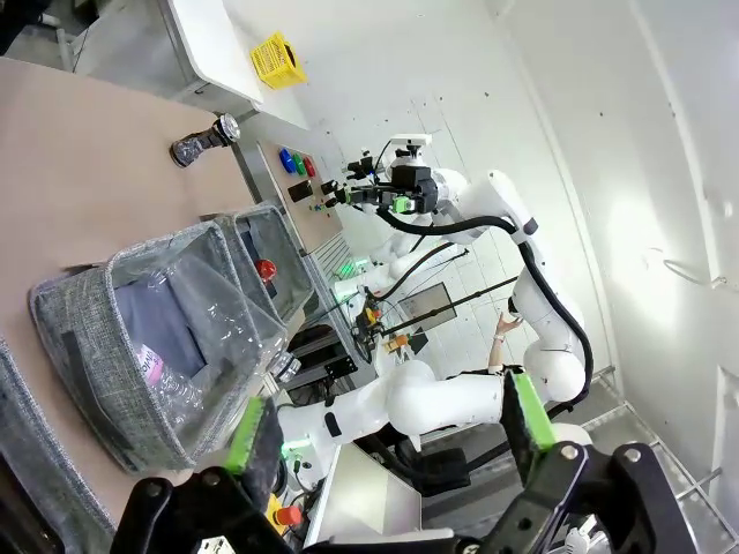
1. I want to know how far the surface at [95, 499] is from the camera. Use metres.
approx. 0.24 m
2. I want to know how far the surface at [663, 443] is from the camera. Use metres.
approx. 2.81 m
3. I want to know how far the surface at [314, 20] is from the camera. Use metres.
approx. 2.39 m
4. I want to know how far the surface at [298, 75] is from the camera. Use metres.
approx. 2.09 m
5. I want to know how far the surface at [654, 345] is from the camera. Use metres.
approx. 2.69 m
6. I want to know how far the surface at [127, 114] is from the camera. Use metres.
approx. 0.59 m
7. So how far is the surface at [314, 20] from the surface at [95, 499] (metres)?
approx. 2.88 m
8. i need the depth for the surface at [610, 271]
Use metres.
approx. 3.05 m
